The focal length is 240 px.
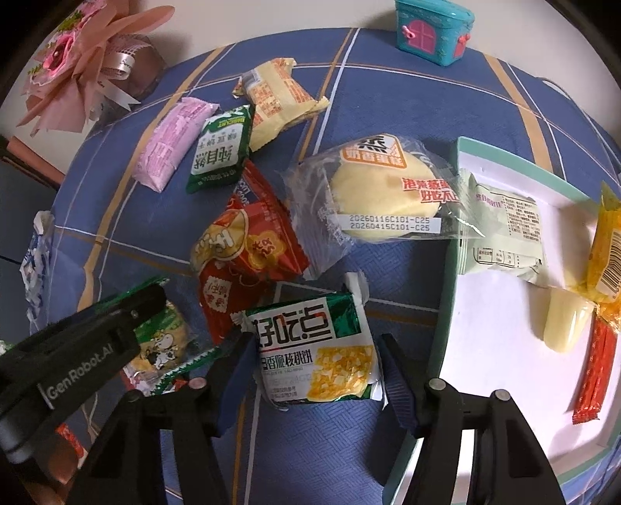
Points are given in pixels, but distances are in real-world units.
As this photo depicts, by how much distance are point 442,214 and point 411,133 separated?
0.100 m

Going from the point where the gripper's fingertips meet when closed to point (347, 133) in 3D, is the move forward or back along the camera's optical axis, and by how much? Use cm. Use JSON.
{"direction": "forward", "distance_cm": 2.5}

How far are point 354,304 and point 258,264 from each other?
0.152 feet

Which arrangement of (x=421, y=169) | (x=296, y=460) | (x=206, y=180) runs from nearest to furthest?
(x=421, y=169)
(x=296, y=460)
(x=206, y=180)

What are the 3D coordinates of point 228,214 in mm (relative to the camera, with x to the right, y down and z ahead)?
(-43, -29, 111)

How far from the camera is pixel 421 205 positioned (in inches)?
3.49

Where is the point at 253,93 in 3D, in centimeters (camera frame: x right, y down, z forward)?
(-4.6, -13.6, 13.8)

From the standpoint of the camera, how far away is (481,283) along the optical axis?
0.118m

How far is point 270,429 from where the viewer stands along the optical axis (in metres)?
0.122

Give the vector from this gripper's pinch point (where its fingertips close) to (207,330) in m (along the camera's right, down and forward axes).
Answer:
(-0.072, 0.001, 0.013)

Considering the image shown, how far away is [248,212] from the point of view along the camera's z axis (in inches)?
4.36

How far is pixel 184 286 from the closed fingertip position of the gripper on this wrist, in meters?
0.101

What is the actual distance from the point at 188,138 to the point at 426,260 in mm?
221

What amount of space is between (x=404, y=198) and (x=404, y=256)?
4.9 centimetres

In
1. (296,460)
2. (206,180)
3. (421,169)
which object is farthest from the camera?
(206,180)

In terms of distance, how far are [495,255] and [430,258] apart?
0.040 metres

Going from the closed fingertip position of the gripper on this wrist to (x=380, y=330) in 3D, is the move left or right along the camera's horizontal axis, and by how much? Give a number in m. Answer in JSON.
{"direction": "right", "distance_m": 0.035}

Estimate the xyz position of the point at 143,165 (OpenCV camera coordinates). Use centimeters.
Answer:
(-15.6, -9.8, 15.9)

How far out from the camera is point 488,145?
0.105 m

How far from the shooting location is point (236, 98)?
18.8 cm

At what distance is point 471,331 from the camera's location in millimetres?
113

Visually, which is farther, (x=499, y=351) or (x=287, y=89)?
(x=287, y=89)

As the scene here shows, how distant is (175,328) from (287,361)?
77 millimetres

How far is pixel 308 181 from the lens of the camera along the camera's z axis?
105 mm

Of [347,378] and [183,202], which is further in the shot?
[183,202]

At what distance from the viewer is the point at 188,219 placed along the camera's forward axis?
0.538 feet
